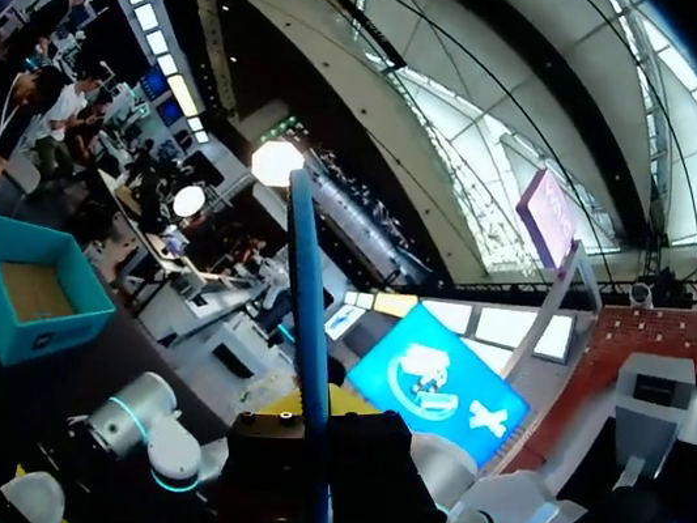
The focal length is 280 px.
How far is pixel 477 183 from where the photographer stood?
4.822 metres

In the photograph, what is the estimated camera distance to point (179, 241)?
2.289 metres

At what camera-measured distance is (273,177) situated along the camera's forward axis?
4556 millimetres

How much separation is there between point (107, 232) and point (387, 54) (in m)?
5.247

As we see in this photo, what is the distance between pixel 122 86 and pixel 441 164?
20.890 ft

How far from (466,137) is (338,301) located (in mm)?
4850

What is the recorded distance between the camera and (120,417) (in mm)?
279

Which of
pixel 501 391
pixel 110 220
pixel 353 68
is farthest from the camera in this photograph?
pixel 353 68

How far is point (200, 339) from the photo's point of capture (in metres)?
2.922

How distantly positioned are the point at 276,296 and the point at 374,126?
4039mm

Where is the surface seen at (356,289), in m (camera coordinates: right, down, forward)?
(0.207, 0.728, 7.179)

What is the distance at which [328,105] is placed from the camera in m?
5.457

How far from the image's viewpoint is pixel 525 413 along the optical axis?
48.12 inches

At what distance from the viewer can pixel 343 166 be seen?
6020 millimetres

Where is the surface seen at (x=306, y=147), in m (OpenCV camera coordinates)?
(-0.907, -2.634, 5.917)

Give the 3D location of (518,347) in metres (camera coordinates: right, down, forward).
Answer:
(1.256, 0.591, 1.672)

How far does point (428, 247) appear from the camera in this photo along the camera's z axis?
656.8 cm

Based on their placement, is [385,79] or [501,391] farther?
[385,79]

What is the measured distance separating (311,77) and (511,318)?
230.15 inches

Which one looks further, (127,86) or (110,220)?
(127,86)

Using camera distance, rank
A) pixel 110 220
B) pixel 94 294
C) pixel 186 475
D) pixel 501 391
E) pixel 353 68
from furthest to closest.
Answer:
pixel 353 68, pixel 110 220, pixel 501 391, pixel 94 294, pixel 186 475

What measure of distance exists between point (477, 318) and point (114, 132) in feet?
23.293
